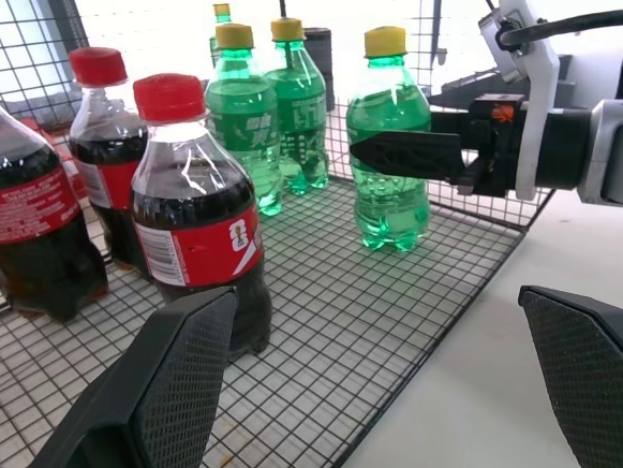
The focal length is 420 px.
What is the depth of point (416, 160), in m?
0.27
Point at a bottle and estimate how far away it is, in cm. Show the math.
Pixel: (195, 215)
Edge pixels: (136, 226), (256, 207)
Size in the image = sqrt((256 - 136)^2 + (226 - 207)^2) = 121 px
Actual size ≈ 5.8 cm
Distance = focal length * actual size / size in the image = 420 * 5.8 / 121 = 20.1 cm
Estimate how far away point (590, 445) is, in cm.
7.6
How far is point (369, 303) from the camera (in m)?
0.30
